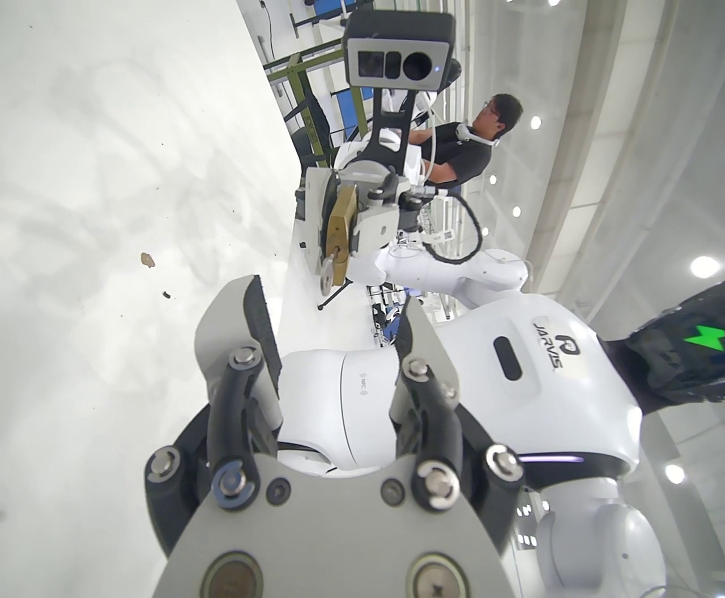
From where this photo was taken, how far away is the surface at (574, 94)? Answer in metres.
Around 3.090 metres
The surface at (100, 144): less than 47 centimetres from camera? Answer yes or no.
Yes
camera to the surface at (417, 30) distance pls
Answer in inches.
Around 5.8 inches
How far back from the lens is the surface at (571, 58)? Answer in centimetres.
Around 290.8 centimetres
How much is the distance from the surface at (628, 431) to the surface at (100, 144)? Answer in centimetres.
Around 65.9 centimetres
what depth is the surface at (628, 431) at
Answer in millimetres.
Around 332 millimetres
